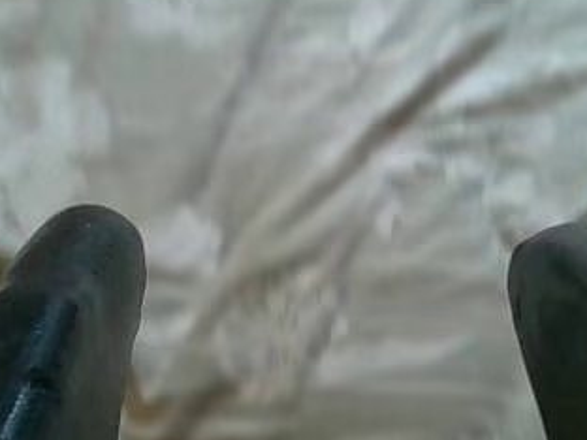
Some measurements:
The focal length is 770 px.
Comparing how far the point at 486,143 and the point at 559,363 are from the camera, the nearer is the point at 559,363.
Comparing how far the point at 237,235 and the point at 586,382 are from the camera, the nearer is the point at 586,382.
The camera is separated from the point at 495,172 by 39.5 cm.
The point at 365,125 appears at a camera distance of 39.6 cm.
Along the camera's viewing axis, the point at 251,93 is 40.2 cm out.
